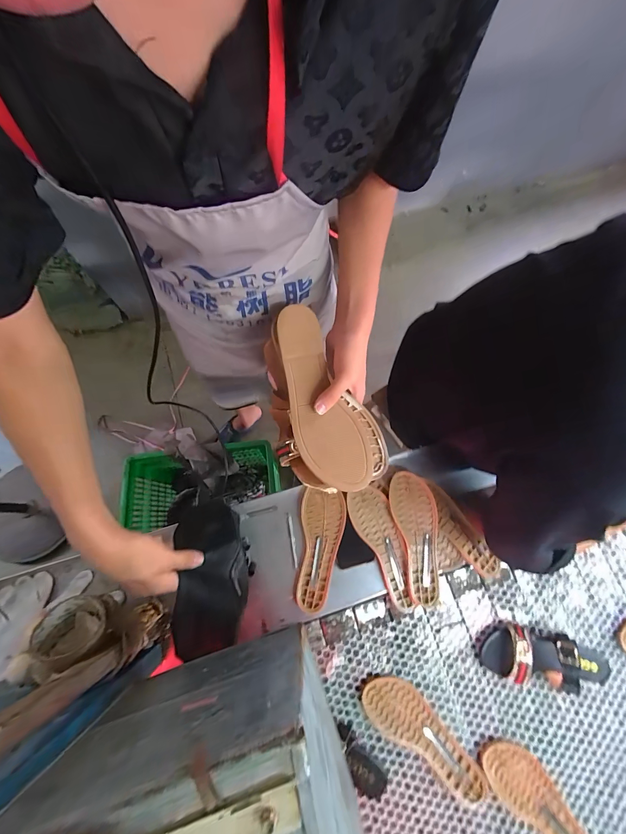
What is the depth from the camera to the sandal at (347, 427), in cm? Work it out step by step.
Edges: (280, 311), (376, 481)
Real size across the view ≈ 27.8 cm
Size in pixels = √((376 - 280)² + (481 - 311)²) = 195 px
Focal length ≈ 310 px
Depth = focal length × real size / size in pixels = 310 × 27.8 / 195 = 44.2 cm
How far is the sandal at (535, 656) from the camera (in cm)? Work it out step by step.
Edges: (475, 644), (610, 675)
Real size across the view ≈ 24.5 cm
Size in pixels = √((610 - 475)² + (675 - 644)²) = 139 px
Depth = focal length × real size / size in pixels = 310 × 24.5 / 139 = 54.6 cm
